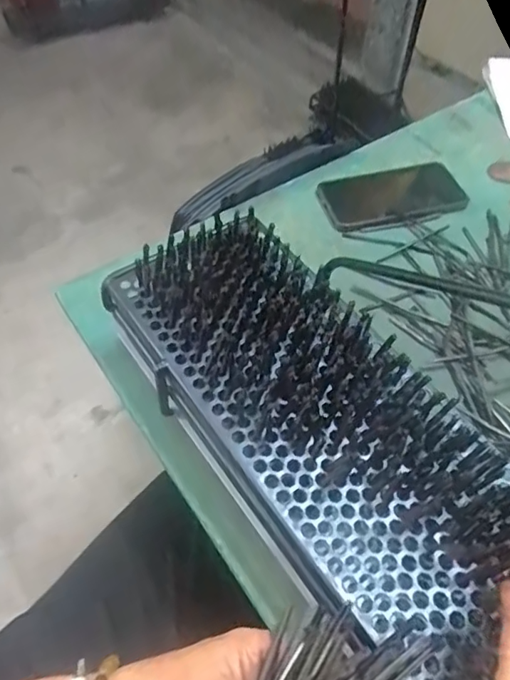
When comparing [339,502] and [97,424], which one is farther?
[97,424]

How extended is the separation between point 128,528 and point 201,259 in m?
0.293

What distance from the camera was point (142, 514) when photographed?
1.703 ft

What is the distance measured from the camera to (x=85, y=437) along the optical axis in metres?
1.077

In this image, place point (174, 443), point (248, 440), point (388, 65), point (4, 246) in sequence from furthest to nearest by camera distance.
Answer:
1. point (388, 65)
2. point (4, 246)
3. point (174, 443)
4. point (248, 440)

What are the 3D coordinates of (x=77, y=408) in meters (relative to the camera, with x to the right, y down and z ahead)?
(-0.383, 0.147, 1.101)

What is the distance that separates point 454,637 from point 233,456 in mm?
154

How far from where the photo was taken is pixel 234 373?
13.75 inches

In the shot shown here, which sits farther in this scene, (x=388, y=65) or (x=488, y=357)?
(x=388, y=65)

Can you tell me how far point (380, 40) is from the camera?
1501 mm

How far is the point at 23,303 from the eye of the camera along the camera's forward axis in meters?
1.236

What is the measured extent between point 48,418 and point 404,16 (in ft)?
4.676

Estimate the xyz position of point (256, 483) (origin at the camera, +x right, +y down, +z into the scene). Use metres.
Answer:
(0.001, 0.087, 0.311)

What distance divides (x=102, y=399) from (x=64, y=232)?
0.533 metres

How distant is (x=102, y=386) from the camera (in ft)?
3.678

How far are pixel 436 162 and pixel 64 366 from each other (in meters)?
0.887

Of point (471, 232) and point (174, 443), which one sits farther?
point (471, 232)

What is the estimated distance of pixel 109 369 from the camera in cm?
44.7

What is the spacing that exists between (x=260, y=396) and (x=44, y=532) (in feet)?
2.641

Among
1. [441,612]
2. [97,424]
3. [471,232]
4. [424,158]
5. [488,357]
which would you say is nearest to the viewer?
[441,612]

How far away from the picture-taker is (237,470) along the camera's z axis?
0.319 meters

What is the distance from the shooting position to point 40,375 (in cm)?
114.9

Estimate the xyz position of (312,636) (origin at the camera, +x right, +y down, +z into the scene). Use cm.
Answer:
(2.8, 14.4, 24.8)
